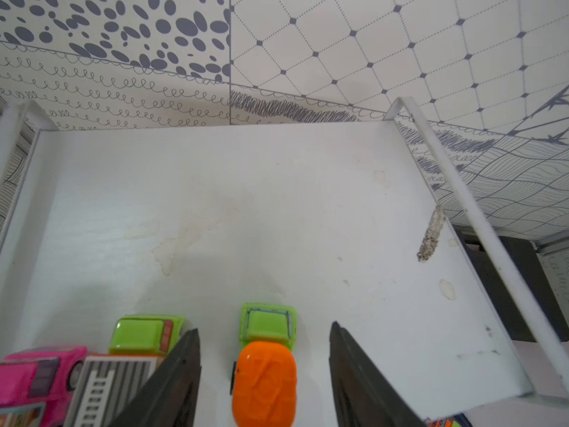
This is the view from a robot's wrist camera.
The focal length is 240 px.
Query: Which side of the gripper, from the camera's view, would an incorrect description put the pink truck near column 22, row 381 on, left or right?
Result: right
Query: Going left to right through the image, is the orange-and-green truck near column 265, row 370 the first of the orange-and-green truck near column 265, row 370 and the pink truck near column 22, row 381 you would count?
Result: no
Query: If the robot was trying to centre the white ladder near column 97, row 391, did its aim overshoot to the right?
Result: yes
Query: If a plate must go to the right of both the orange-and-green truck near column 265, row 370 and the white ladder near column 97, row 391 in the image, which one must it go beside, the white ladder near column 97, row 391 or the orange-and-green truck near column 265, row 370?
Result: the orange-and-green truck
